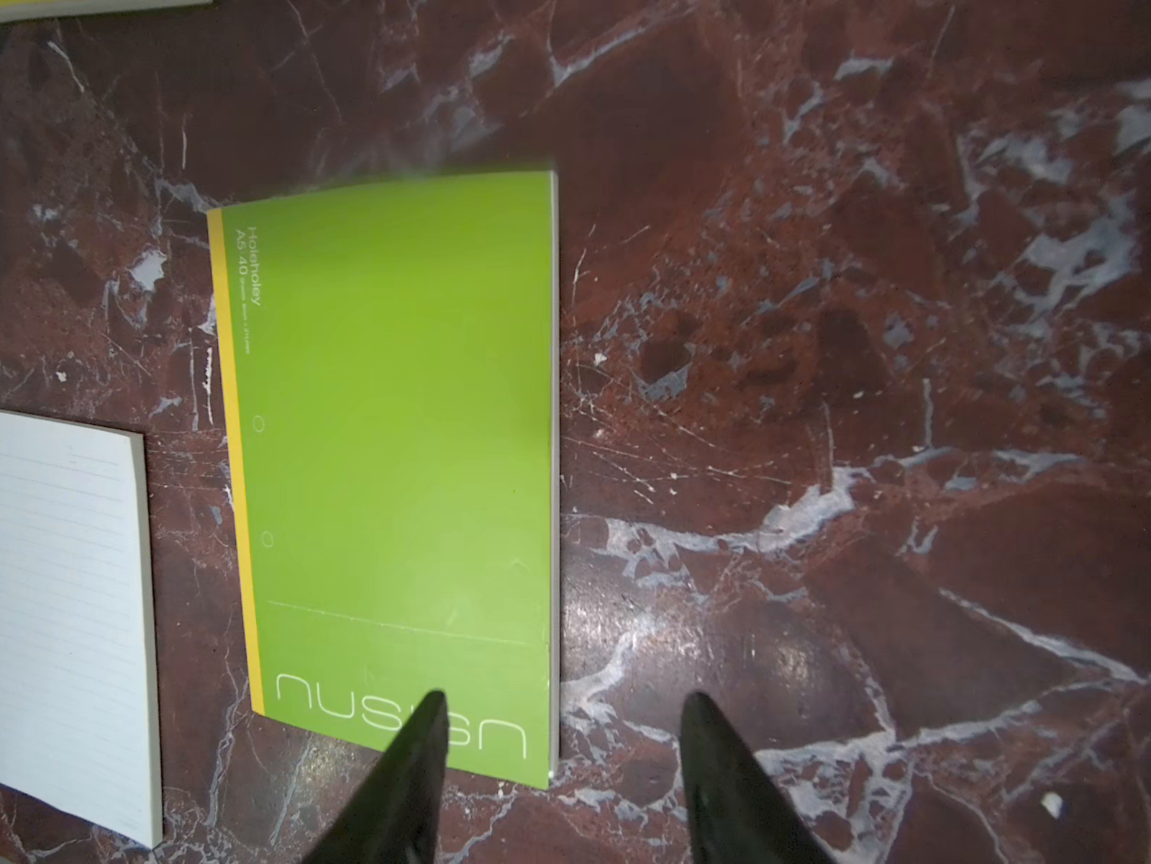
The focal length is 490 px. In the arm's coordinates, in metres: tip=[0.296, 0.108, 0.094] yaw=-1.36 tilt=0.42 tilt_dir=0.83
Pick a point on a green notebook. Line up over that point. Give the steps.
Green notebook: pixel (388, 301)
Spot straight below the gripper: (627, 550)
Gap right in the picture: about -0.092 m
Gap up in the picture: about 0.086 m
Picture right, in the arm's axes = (cos(yaw), sin(yaw)) = (cos(-1.36), sin(-1.36)) = (0.209, -0.978)
Picture up, in the arm's axes = (-sin(yaw), cos(yaw)) = (0.978, 0.209)
Move = gap right * picture right + gap up * picture up = -0.092 * (0.209, -0.978) + 0.086 * (0.978, 0.209) = (0.065, 0.108) m
Target = tip + move = (0.296, 0.108) + (0.065, 0.108) = (0.361, 0.216) m
Length of the move = sqrt(0.065^2 + 0.108^2) = 0.126 m
Lined up already (within 0.02 m)? 0.126 >= 0.02, so no
